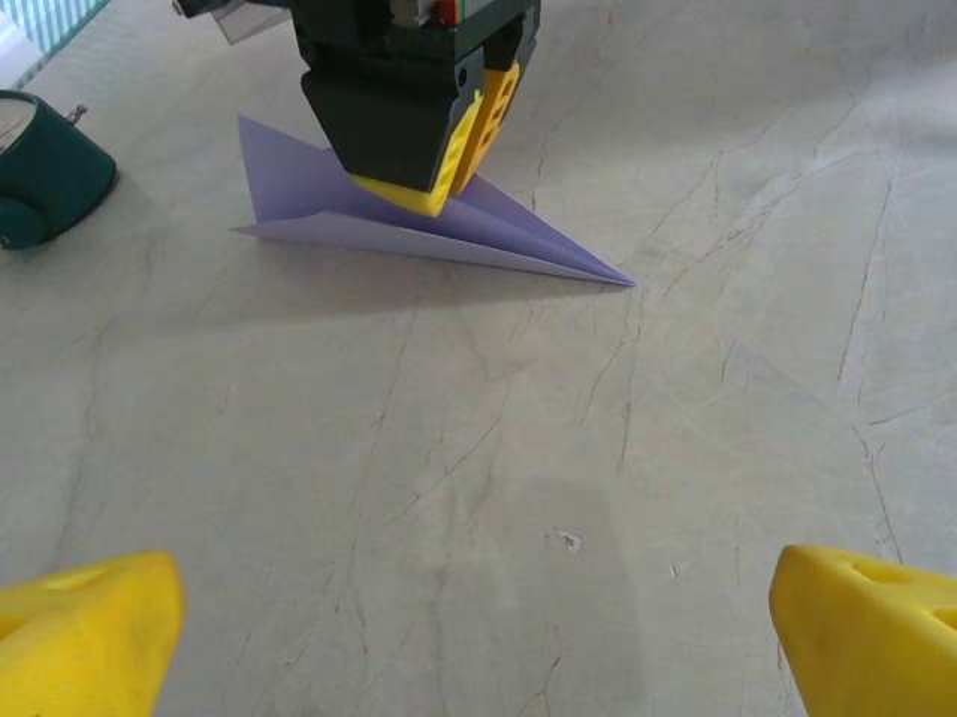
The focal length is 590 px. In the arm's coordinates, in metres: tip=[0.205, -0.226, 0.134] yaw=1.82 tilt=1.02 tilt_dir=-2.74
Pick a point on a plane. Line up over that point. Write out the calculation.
Plane: at (509, 247)
Spot straight below the gripper: (562, 649)
Error right in the picture ~ -0.007 m
Error up in the picture ~ 0.162 m
Picture right, in the arm's axes = (cos(yaw), sin(yaw)) = (cos(1.82), sin(1.82)) = (-0.247, 0.969)
Picture up, in the arm's axes = (-sin(yaw), cos(yaw)) = (-0.969, -0.247)
Move = error right * picture right + error up * picture up = -0.007 * (-0.247, 0.969) + 0.162 * (-0.969, -0.247) = (-0.155, -0.047) m
New position = tip + move = (0.205, -0.226) + (-0.155, -0.047) = (0.050, -0.273) m
Length of the move = sqrt((-0.155)**2 + (-0.047)**2) = 0.162 m
Lined up before the move (within 0.02 m)? 0.162 >= 0.02, so no
